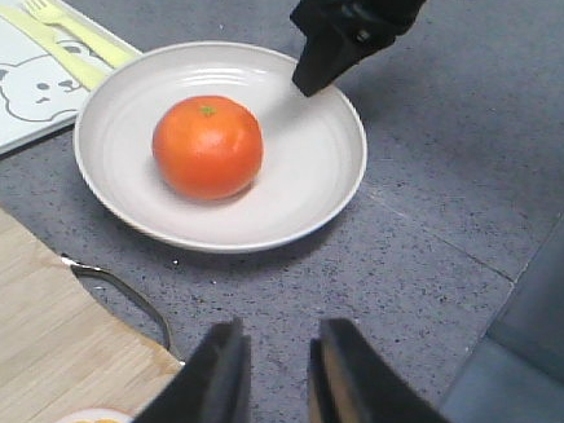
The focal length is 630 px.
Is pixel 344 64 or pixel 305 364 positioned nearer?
pixel 305 364

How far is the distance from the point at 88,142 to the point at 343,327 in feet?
1.163

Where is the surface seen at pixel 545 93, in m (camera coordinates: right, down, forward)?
(0.260, -0.116, 0.633)

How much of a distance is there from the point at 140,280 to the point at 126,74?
0.176 metres

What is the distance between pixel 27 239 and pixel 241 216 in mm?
137

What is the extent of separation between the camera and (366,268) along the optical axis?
0.429 metres

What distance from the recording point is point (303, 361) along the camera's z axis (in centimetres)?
36.8

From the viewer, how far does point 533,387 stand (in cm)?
140.0

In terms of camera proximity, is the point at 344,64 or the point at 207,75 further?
the point at 207,75

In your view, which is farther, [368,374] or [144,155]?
[144,155]

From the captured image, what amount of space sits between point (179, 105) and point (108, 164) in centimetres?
6.7

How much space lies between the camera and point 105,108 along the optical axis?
1.527ft

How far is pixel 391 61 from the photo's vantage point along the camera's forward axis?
2.108ft

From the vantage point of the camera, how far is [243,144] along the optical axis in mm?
411

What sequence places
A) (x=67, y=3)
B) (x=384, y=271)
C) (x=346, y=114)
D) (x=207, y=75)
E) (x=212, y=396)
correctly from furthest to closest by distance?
(x=67, y=3) → (x=207, y=75) → (x=346, y=114) → (x=384, y=271) → (x=212, y=396)

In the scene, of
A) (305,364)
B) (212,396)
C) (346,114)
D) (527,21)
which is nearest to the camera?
(212,396)

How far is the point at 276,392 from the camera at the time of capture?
1.150 feet

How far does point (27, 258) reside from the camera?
374 millimetres

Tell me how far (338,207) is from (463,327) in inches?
4.33

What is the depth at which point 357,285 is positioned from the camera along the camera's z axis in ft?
1.366

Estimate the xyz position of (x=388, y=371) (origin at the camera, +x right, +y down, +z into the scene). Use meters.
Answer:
(0.016, 0.024, 0.097)

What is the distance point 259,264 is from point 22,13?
14.35 inches

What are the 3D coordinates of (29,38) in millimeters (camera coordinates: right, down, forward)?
(-227, -156, 574)
